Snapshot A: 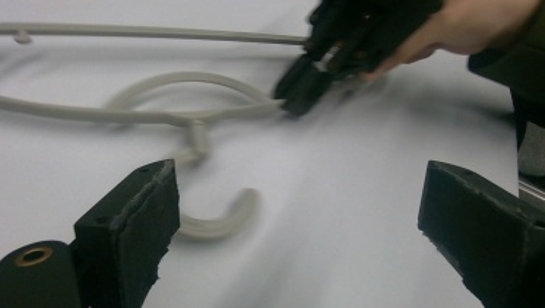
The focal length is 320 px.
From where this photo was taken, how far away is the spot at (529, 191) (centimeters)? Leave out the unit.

121.6

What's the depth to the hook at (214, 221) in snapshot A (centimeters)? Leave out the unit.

19.4

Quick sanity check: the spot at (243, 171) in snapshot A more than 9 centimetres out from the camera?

Yes

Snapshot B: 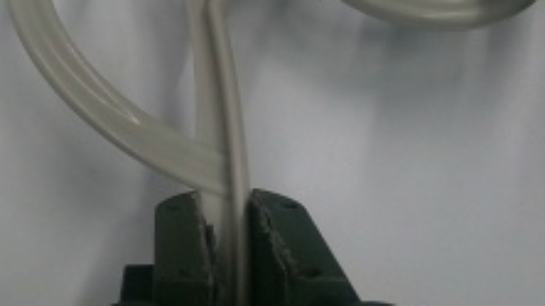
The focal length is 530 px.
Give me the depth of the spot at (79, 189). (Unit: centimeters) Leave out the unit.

12.5

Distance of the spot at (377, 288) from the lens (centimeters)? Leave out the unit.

13.0

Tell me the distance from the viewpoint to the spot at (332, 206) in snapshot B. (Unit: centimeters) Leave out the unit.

13.8

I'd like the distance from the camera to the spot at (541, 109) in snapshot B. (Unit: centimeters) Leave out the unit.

16.6

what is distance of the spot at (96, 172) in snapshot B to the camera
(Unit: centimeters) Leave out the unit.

12.8

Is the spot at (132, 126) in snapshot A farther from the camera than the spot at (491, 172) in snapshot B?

Yes

